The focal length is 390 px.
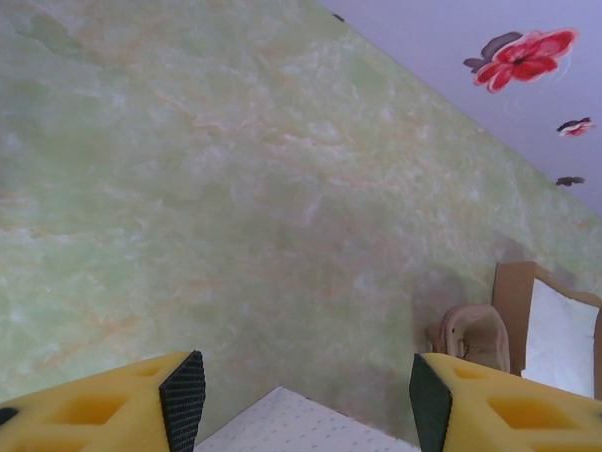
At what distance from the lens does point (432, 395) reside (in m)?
0.080

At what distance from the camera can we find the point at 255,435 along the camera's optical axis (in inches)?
11.62

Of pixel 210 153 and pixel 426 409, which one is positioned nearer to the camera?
pixel 426 409

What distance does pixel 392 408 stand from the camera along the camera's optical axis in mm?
433

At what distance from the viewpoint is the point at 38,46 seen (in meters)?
0.319

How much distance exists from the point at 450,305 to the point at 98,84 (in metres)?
0.462

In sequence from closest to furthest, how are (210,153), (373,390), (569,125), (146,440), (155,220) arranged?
1. (146,440)
2. (155,220)
3. (210,153)
4. (373,390)
5. (569,125)

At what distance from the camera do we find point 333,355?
0.408 m

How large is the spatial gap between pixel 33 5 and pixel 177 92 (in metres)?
0.128

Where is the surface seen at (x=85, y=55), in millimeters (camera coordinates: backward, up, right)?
(-335, 147, -186)

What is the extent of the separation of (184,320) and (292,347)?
110mm

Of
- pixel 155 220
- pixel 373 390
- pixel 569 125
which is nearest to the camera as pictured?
pixel 155 220

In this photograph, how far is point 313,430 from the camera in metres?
0.259

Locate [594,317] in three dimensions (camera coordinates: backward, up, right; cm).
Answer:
(-61.2, -14.4, 46.2)

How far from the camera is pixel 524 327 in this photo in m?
0.485

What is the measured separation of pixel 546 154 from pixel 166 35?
0.581 m

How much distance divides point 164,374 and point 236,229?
0.304 m

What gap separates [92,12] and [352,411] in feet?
1.492

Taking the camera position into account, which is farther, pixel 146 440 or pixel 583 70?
pixel 583 70

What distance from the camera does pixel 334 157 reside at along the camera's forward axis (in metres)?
0.451

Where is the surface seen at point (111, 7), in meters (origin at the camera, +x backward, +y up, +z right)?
(-0.353, 0.199, -0.172)

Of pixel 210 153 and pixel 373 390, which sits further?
pixel 373 390

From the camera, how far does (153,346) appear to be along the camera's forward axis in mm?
325
